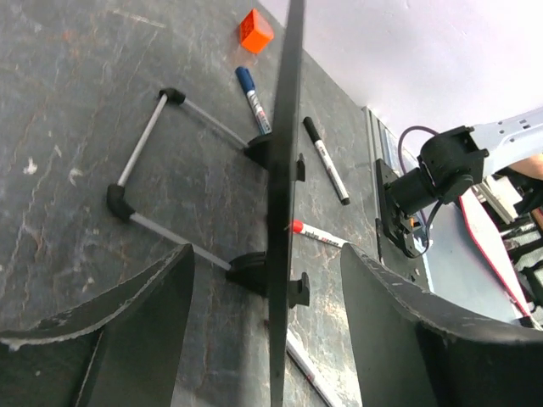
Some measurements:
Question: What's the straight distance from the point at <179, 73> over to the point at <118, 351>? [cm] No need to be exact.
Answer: 34

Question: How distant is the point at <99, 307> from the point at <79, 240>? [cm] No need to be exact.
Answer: 14

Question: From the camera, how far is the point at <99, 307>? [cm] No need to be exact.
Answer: 9

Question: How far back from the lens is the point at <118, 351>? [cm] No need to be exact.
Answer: 7

